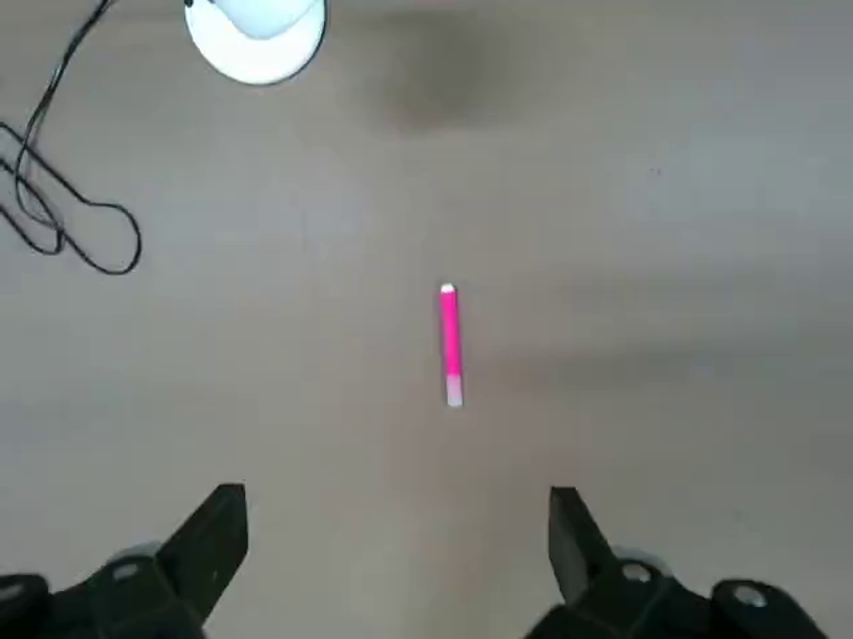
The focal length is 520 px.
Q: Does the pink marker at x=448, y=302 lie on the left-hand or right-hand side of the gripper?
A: Right, as far as I can tell.
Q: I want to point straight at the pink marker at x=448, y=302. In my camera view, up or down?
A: I'd say up.
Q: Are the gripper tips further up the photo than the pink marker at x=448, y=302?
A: No.
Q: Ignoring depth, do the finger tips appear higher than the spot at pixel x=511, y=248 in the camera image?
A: No.
